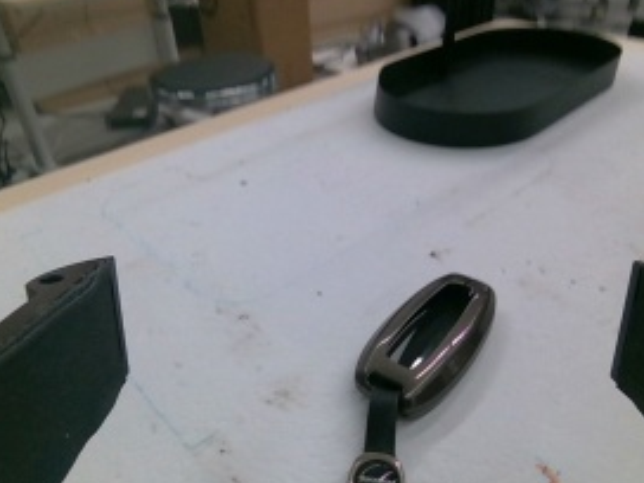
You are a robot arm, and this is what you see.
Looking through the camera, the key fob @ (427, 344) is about 0.22 metres away.
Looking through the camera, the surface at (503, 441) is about 0.20 metres away.
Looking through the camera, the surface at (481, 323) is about 0.23 metres away.
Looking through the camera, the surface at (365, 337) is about 0.25 metres away.
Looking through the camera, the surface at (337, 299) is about 0.27 metres away.
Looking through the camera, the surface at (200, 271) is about 0.30 metres away.
